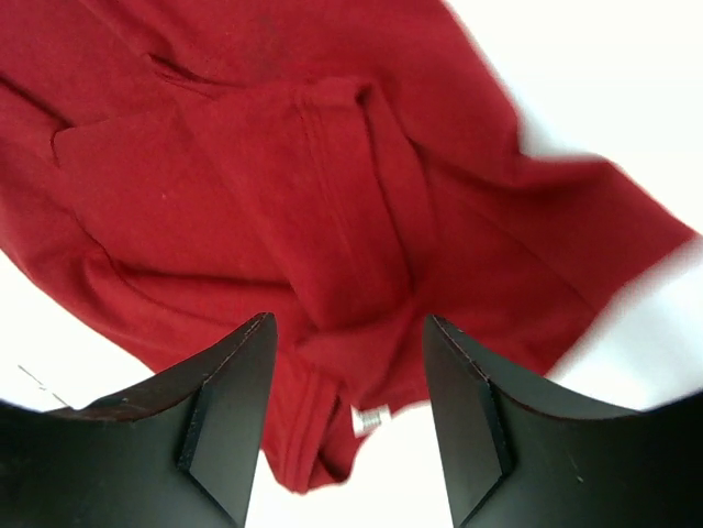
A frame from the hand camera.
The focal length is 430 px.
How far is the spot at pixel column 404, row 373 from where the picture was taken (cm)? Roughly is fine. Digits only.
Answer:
23
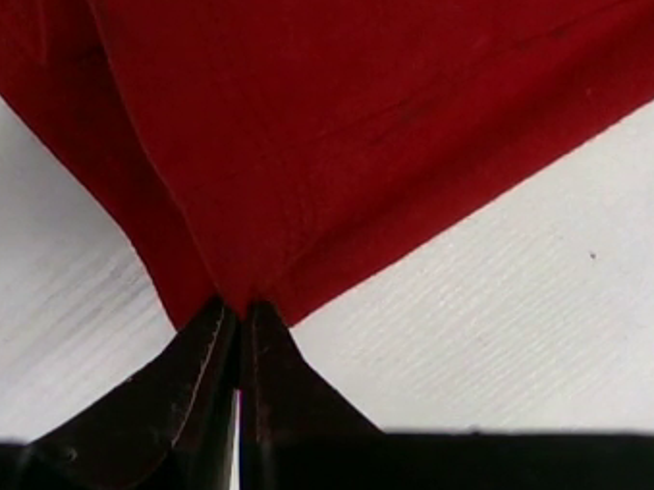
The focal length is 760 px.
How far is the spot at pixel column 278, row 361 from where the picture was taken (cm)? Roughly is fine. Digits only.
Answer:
11
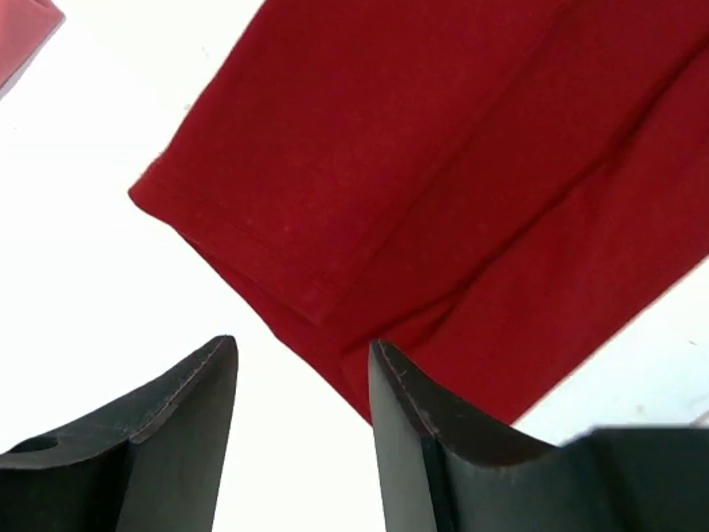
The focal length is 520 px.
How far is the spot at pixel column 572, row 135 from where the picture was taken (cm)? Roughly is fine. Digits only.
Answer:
28
